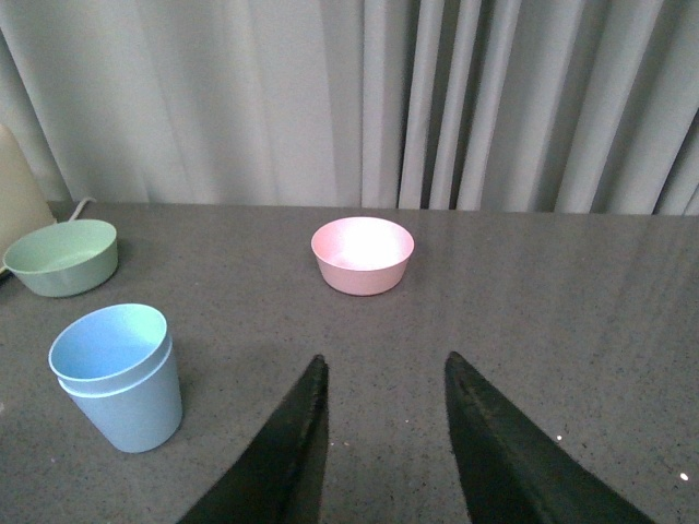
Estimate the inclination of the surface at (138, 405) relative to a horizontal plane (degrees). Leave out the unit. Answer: 84
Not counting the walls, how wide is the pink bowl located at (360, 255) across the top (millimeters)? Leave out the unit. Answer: 114
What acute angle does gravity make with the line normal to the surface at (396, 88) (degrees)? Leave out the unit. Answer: 88
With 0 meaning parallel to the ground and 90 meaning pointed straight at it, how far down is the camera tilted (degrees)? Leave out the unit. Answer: 33
